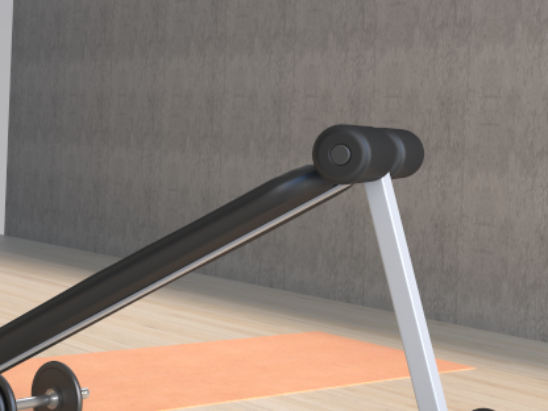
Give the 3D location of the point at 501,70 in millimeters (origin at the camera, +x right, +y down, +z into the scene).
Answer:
(875, -526, 4643)

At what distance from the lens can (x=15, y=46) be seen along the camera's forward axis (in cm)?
739

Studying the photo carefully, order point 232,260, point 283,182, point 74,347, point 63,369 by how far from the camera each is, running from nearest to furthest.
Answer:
point 283,182 → point 63,369 → point 74,347 → point 232,260

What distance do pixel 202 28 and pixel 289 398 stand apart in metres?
3.09

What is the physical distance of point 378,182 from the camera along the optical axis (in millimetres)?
1764

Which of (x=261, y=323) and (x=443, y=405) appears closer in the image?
(x=443, y=405)

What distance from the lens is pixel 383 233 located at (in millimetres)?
1764

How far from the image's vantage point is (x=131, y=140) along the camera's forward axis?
6.45 m

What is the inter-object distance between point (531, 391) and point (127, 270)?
7.07 ft

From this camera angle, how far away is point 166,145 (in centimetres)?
621

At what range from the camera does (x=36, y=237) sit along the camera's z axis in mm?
7198

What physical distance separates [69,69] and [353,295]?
2.61 meters

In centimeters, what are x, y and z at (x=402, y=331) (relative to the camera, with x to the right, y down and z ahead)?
(19, 19, 176)

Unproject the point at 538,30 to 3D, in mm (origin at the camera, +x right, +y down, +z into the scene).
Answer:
(987, -660, 4519)

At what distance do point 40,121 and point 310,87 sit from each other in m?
2.38

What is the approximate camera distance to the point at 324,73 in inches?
210

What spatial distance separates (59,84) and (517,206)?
3.34 meters

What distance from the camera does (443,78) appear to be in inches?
191

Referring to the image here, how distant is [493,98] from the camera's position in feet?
15.3

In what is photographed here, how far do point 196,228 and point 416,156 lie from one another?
1.38 ft

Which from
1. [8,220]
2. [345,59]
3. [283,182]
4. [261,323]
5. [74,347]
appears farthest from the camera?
[8,220]

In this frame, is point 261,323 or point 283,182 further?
point 261,323

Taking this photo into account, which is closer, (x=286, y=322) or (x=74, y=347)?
(x=74, y=347)
